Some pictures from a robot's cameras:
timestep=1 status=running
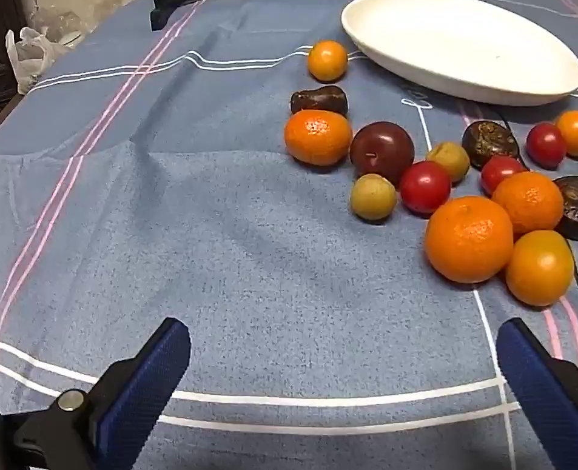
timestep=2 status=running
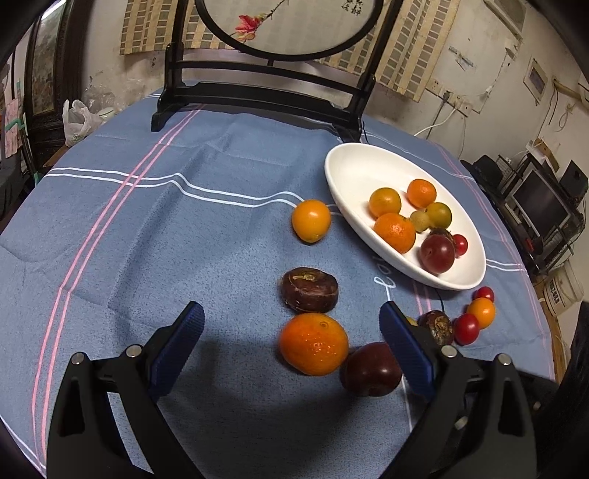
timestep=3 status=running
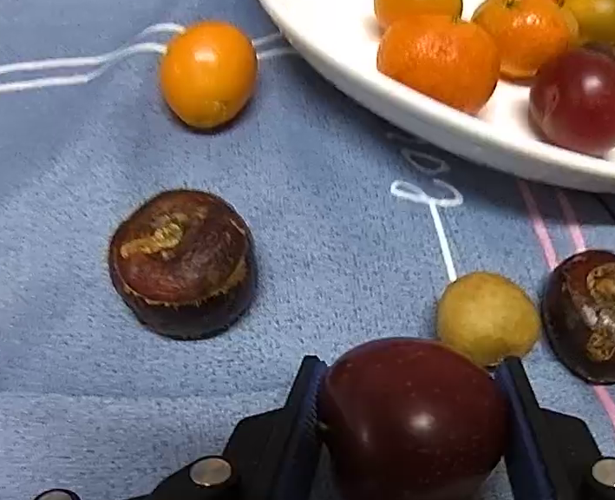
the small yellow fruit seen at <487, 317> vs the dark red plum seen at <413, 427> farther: small yellow fruit
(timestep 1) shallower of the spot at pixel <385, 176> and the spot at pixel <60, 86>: spot at pixel <385, 176>
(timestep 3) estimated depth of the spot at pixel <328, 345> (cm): 14.5
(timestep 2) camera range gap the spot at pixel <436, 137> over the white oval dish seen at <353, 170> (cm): 68.9
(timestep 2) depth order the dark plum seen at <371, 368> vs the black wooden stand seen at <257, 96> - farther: black wooden stand
